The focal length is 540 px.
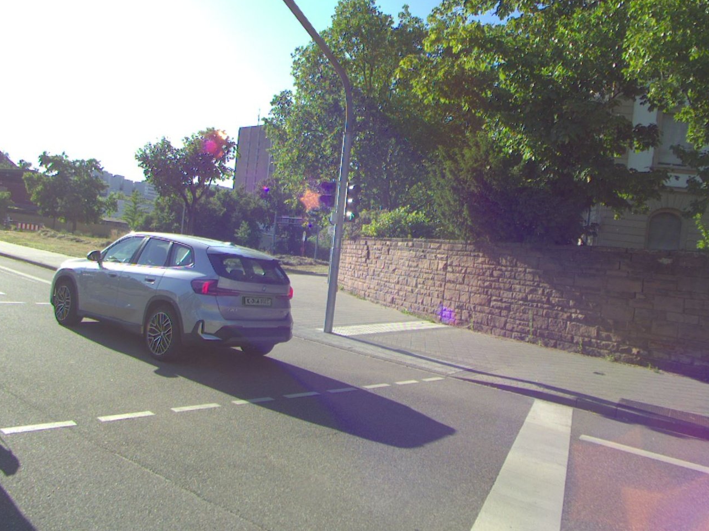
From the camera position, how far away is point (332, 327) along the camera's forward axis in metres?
12.0

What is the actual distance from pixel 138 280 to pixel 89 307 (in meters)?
1.35

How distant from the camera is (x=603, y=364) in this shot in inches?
437

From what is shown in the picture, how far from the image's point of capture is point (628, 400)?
7999 mm

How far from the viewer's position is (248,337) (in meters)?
6.66

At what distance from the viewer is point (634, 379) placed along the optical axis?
32.2ft

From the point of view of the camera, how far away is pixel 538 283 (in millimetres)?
13076

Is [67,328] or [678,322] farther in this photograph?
[678,322]

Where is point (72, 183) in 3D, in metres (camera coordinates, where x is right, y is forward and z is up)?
(-41.01, 79.16, 11.41)

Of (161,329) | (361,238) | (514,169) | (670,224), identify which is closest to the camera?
(161,329)

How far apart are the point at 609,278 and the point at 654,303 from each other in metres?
1.00

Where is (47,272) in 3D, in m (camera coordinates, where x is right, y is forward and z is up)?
(-10.45, 18.57, -0.22)

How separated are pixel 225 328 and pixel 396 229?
13779 millimetres

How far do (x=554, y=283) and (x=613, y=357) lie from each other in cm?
205

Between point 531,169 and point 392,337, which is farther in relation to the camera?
point 531,169

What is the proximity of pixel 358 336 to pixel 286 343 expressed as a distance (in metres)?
4.75

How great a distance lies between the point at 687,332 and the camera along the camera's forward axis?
34.8ft

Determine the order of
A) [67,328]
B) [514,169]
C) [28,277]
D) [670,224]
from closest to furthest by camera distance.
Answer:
[67,328]
[514,169]
[28,277]
[670,224]

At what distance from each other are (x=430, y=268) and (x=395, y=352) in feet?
20.7

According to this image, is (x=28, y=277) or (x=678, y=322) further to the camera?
(x=28, y=277)

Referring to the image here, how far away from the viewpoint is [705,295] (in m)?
10.4

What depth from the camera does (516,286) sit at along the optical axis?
13578mm

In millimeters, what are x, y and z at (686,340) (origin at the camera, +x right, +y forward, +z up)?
(6475, 10634, -1411)
